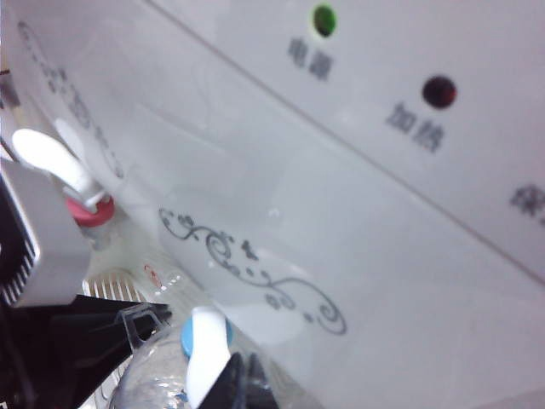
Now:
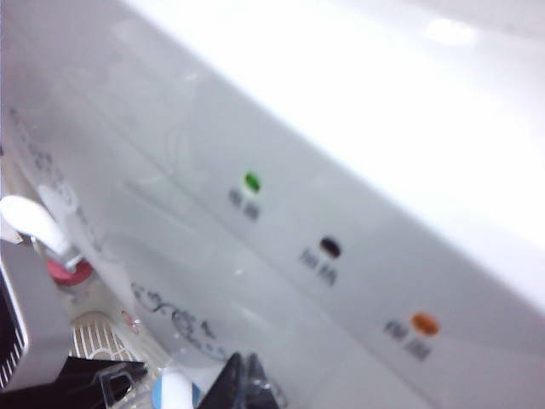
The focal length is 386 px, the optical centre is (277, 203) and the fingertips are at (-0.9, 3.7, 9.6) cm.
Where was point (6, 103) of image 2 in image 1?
[12, 14]
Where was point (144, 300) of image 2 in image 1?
[173, 227]
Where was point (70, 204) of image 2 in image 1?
[88, 128]
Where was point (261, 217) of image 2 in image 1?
[336, 70]
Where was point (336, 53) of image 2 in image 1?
out of view
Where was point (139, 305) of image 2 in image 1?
[167, 234]
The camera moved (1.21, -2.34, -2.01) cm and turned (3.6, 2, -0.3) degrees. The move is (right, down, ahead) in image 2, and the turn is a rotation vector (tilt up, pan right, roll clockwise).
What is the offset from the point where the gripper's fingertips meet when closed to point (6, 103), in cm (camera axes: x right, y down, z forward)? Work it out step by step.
Same point in image 1: (12, 14)
Lens distortion: small
With the camera's turn undone = (12, 14) rotated by (-3.6, -2, 0.3) degrees = (1, 38)
Shift in y = 38 - 103 = -65 px
Pixels from centre = 38 - 203 = -165 px
Depth = (focal length * move down - pixels from centre * move ahead) / shift = (386 * (-2.34) - (-165) * (-2.01)) / (-65) = (-903.24 - 331.65) / (-65) = -1234.89 / (-65) = 19.0 cm
Right of the camera = (x - centre x) * depth / focal length = (6 - 277) * 19.0 / 386 = -13.3 cm
Down from the camera = (y - centre y) * depth / focal length = (103 - 203) * 19.0 / 386 = -4.9 cm
Offset = (right, down, depth) - fingertips = (-13.3, -4.9, 19.0) - (-0.9, 3.7, 9.6) = (-12.4, -8.6, 9.4) cm
Would closing now pinch that exact spot? no
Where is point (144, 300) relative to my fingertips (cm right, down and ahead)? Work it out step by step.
Same point in image 1: (173, 227)
Lens distortion: small
With the camera's turn undone = (173, 227) rotated by (-3.6, -2, 0.3) degrees = (158, 251)
Shift in y = 251 - 300 = -49 px
Pixels from centre = 251 - 203 = 48 px
Depth = (focal length * move down - pixels from centre * move ahead) / shift = (386 * (-2.34) - 48 * (-2.01)) / (-49) = (-903.24 - (-96.48)) / (-49) = -806.76 / (-49) = 16.5 cm
Right of the camera = (x - centre x) * depth / focal length = (144 - 277) * 16.5 / 386 = -5.7 cm
Down from the camera = (y - centre y) * depth / focal length = (300 - 203) * 16.5 / 386 = 4.1 cm
Offset = (right, down, depth) - fingertips = (-5.7, 4.1, 16.5) - (-0.9, 3.7, 9.6) = (-4.8, 0.4, 6.9) cm
Would closing now pinch that exact spot? no
